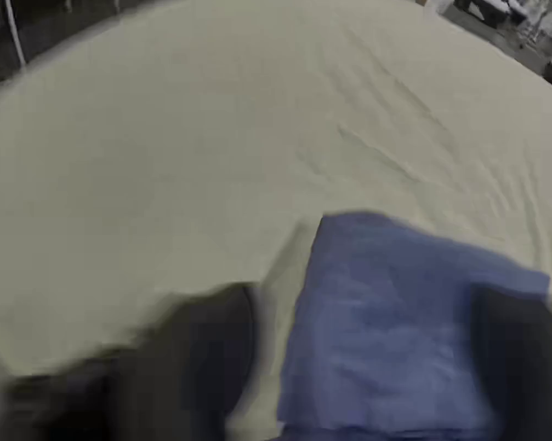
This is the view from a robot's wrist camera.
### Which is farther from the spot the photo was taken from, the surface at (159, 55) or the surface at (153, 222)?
the surface at (159, 55)

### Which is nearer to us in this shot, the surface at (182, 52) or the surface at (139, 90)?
the surface at (139, 90)

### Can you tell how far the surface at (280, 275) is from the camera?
roughly 246 mm

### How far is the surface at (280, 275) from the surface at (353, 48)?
roughly 429 mm

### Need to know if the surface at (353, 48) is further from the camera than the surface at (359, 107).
yes

